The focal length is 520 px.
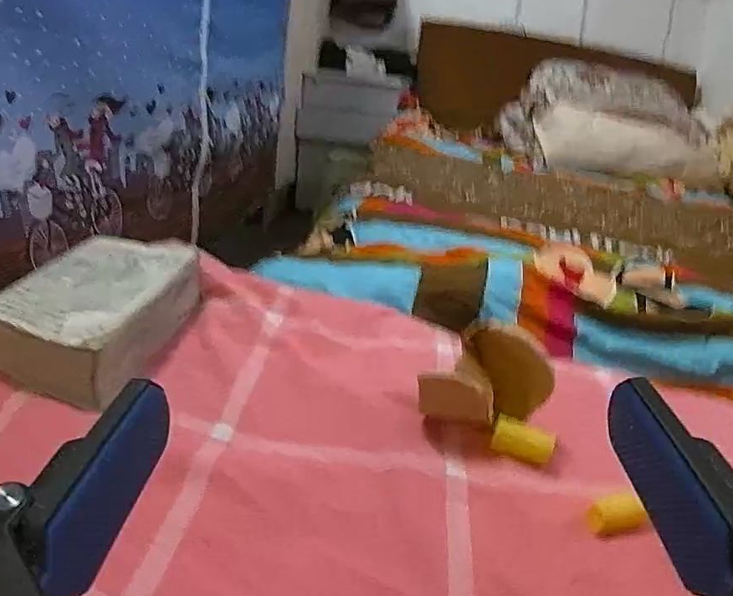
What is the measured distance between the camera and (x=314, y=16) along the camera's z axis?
196.7cm

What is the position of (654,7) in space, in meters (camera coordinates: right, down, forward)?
(1.445, -1.414, 1.968)

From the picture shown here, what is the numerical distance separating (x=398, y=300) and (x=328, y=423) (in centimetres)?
32.4

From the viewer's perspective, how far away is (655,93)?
1.740 meters

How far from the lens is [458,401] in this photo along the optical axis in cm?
22.2

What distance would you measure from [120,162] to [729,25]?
2.563 meters

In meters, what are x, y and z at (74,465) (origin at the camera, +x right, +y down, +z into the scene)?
(-0.051, 0.031, 0.077)

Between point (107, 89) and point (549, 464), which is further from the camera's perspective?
point (107, 89)

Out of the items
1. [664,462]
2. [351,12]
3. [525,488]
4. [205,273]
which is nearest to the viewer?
[664,462]

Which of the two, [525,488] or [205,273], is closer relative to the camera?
[525,488]

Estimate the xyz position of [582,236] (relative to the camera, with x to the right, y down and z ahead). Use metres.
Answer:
(0.460, -0.124, 1.024)

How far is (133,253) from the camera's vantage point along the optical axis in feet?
1.008

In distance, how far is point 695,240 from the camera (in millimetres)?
1088

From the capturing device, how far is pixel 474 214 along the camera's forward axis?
1069 mm

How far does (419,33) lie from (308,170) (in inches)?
34.03

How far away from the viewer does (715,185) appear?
1.703m

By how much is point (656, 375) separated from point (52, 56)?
933 mm

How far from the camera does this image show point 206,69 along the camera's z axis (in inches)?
41.11

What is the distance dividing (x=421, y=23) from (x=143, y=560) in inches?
99.79

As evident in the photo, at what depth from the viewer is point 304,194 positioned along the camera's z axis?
213.5 centimetres

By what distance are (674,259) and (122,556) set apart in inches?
42.24

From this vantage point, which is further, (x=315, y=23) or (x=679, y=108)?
(x=315, y=23)

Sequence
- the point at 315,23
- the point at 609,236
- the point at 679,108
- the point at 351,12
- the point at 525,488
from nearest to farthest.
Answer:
the point at 525,488
the point at 609,236
the point at 679,108
the point at 315,23
the point at 351,12
